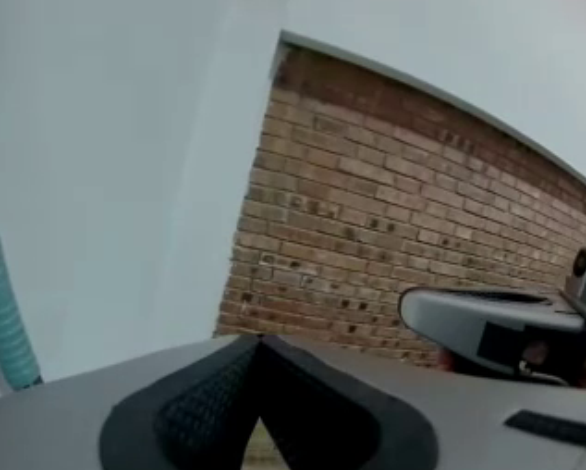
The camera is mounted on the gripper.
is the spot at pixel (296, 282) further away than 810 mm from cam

yes

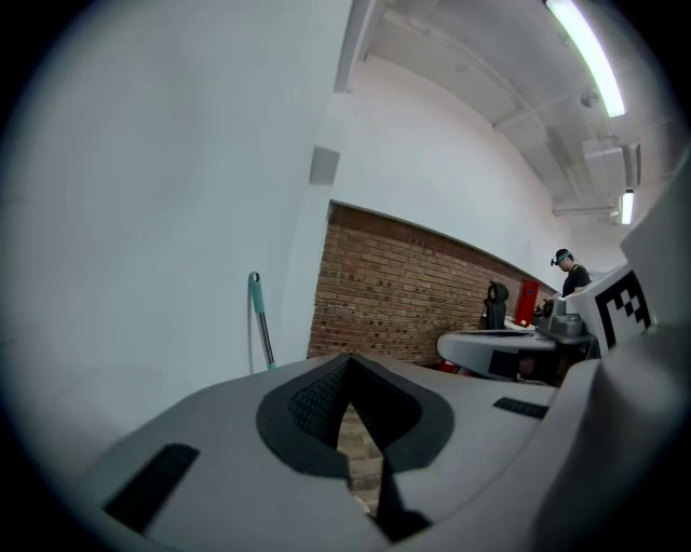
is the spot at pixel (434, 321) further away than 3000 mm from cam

no

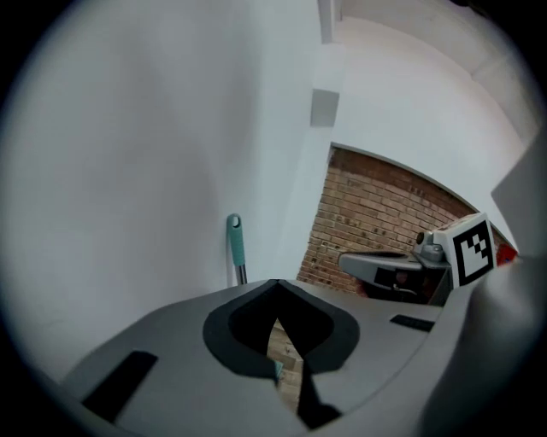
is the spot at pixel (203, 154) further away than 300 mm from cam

no

